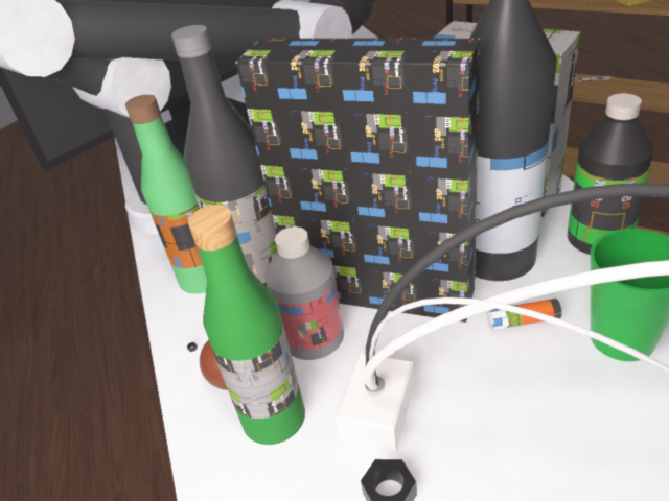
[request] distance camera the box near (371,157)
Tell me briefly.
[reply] Roughly 53.3 cm from the viewpoint.
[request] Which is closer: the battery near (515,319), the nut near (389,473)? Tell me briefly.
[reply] The nut is closer.
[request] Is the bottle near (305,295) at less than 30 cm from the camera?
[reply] No.
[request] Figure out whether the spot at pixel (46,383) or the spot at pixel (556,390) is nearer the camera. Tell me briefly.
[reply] the spot at pixel (556,390)
